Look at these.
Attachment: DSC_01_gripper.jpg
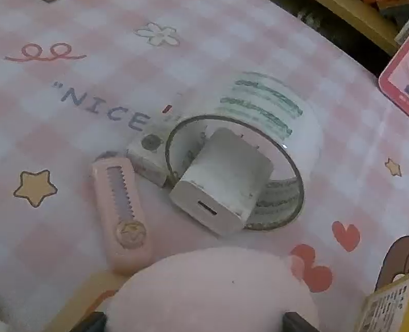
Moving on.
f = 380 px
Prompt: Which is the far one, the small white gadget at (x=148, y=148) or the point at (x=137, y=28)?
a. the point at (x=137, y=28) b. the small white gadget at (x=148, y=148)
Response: a.

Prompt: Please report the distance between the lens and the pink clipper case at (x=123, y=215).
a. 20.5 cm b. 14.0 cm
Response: a.

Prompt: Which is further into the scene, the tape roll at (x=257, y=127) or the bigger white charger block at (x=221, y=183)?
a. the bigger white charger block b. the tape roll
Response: a.

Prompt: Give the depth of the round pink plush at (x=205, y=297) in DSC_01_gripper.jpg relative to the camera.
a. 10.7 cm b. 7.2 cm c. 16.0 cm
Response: a.

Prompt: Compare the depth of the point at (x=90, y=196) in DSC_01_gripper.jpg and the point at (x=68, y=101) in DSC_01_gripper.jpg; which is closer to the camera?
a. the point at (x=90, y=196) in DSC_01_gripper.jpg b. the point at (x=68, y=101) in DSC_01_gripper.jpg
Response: a.

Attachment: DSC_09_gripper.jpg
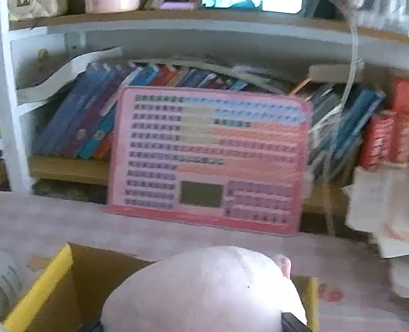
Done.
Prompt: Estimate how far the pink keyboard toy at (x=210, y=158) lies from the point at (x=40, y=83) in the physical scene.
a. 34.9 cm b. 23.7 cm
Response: a.

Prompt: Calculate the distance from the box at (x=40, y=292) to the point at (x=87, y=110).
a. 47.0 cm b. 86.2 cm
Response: a.

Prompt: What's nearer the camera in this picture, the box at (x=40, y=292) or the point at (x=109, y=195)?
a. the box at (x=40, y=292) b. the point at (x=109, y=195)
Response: a.

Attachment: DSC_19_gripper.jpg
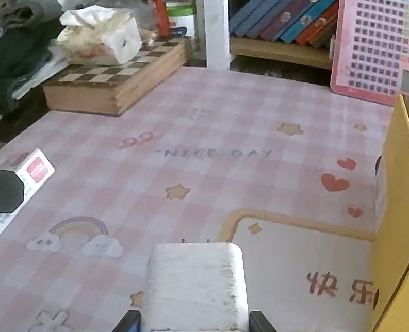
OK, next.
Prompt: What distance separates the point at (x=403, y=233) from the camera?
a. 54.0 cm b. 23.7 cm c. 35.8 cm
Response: b.

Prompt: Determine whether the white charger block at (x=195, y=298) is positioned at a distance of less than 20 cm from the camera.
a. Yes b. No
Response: a.

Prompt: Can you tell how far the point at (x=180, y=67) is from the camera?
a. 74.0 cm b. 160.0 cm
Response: a.

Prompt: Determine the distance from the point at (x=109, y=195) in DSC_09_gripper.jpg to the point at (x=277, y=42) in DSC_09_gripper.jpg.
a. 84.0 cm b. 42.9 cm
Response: b.

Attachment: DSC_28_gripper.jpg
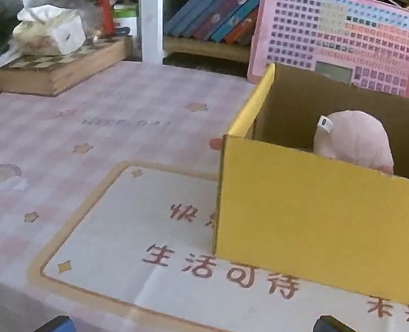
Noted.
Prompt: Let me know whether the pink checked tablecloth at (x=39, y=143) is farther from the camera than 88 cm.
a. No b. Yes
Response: a.

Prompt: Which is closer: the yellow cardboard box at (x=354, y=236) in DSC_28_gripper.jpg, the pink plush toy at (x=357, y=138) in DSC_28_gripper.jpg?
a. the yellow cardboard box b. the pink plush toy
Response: a.

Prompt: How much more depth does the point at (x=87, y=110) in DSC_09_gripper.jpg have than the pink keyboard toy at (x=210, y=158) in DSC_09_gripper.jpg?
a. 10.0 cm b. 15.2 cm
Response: a.

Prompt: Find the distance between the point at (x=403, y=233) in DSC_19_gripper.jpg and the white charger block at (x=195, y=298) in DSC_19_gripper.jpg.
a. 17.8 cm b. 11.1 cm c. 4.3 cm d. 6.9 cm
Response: a.

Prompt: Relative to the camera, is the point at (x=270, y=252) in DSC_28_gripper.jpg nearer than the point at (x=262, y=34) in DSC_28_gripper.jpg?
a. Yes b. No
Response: a.

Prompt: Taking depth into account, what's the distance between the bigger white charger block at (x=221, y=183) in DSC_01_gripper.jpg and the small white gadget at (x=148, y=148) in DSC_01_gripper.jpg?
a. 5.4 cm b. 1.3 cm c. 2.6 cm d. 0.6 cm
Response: a.

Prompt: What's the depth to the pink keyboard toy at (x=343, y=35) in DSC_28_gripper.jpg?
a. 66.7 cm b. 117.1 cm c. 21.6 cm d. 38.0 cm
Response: a.

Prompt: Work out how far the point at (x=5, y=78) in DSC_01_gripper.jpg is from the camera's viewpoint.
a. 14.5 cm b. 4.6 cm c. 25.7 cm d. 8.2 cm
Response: c.

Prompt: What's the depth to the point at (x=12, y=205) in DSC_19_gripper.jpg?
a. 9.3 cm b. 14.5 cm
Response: b.

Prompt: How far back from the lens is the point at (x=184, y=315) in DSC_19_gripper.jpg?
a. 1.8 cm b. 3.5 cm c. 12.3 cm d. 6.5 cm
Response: c.

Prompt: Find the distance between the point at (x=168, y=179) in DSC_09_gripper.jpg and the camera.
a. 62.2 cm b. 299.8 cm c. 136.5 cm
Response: a.

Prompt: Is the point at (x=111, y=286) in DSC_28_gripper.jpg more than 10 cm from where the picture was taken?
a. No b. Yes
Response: b.

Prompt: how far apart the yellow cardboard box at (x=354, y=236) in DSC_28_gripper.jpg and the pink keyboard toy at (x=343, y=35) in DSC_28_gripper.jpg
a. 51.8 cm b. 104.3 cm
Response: a.

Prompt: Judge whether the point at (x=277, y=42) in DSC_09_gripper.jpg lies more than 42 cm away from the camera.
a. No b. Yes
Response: b.

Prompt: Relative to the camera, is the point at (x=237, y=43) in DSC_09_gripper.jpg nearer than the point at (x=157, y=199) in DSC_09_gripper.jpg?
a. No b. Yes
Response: a.

